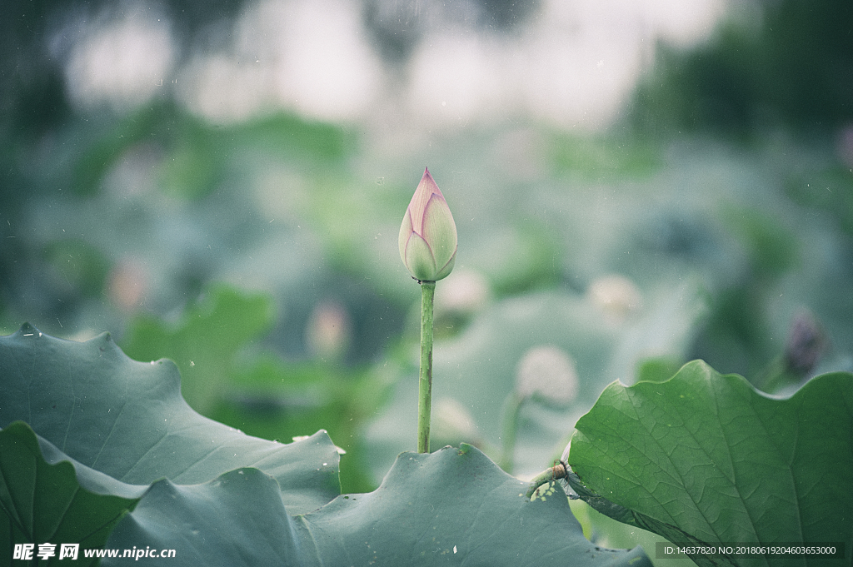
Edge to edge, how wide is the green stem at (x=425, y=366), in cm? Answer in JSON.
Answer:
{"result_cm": 0.8}
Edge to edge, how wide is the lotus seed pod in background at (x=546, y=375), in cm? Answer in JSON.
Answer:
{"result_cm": 9.6}
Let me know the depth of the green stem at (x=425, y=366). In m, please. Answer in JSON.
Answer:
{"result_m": 0.623}
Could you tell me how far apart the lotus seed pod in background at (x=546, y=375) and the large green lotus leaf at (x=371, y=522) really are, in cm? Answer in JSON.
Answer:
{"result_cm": 64.1}
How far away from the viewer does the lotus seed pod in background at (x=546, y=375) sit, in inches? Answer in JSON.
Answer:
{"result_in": 46.2}
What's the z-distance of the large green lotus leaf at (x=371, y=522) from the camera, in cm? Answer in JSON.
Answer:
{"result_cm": 57.2}
